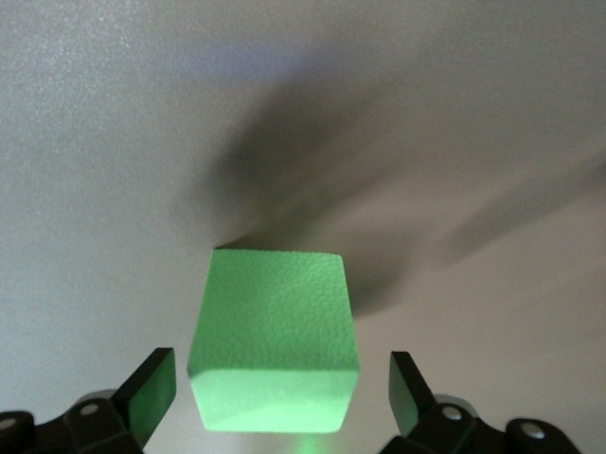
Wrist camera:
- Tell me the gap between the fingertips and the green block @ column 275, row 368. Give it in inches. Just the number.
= 1.6
